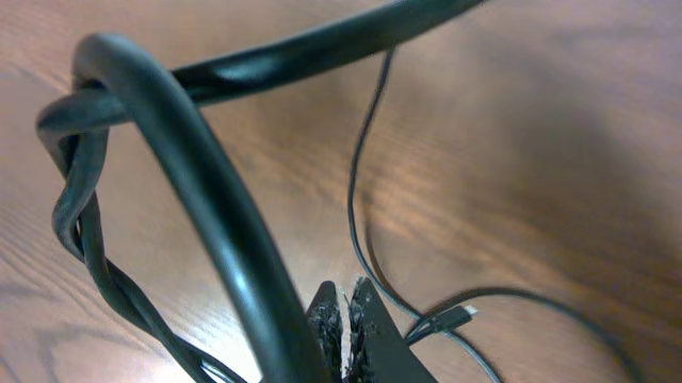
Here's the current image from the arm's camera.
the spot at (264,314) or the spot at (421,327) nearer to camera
the spot at (264,314)
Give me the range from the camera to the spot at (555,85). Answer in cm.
roughly 32.8cm
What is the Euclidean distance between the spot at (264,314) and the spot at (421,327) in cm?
roughly 26.7cm
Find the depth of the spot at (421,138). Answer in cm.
roughly 32.6cm
